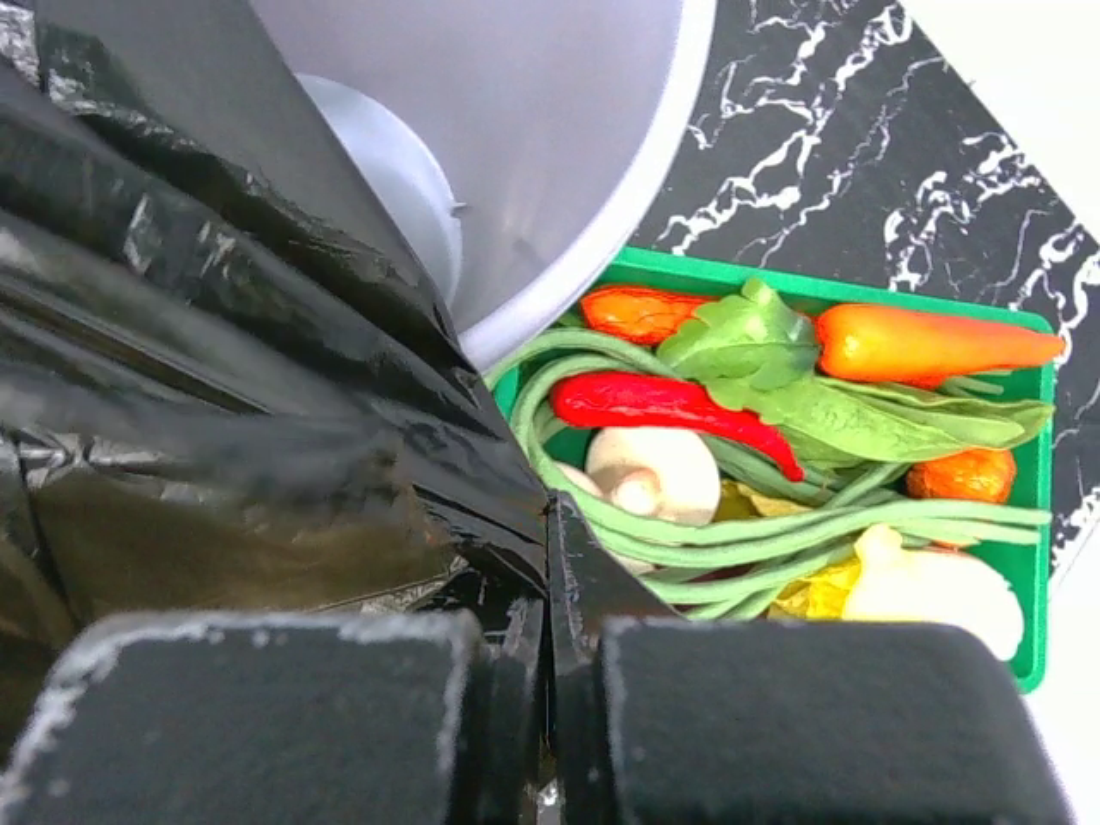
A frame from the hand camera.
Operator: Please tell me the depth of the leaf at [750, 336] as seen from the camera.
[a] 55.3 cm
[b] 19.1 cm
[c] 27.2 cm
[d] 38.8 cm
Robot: [d] 38.8 cm
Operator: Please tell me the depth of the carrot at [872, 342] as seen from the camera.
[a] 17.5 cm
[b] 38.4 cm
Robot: [b] 38.4 cm
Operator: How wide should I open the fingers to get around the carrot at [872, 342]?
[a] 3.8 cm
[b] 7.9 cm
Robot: [a] 3.8 cm
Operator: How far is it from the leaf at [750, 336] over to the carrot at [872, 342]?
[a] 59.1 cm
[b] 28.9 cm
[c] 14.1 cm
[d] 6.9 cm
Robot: [d] 6.9 cm
